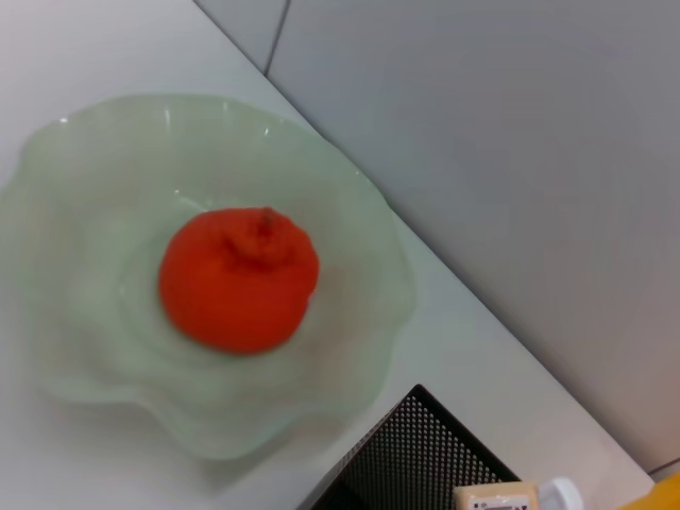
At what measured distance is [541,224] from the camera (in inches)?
15.43

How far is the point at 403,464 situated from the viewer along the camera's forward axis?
285 mm

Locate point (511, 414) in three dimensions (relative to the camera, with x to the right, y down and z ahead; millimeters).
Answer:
(102, 99, 402)

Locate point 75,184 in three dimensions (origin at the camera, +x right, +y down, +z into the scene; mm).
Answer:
(-145, -39, 346)

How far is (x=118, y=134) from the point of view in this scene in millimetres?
360

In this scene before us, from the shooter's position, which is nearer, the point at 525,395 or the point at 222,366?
the point at 222,366

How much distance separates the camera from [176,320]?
341mm

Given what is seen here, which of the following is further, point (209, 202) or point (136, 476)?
point (209, 202)

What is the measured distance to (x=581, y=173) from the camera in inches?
14.15

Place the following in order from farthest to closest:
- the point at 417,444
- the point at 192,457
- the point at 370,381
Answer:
the point at 370,381 → the point at 192,457 → the point at 417,444

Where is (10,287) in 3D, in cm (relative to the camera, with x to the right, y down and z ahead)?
(-17.1, 1.6, 33.0)

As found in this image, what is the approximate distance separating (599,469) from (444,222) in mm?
184

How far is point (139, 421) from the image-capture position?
318 millimetres

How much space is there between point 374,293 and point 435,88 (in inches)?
5.26

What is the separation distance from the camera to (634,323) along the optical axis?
38.3 cm

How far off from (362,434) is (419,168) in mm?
183

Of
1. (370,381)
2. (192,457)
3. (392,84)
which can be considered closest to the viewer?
(192,457)

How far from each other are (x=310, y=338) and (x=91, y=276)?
12.5cm

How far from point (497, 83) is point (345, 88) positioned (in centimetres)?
12.3

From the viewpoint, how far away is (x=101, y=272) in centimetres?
35.2

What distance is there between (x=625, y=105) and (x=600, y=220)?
0.066m

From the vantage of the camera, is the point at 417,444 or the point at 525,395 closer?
the point at 417,444

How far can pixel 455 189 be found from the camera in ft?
1.394
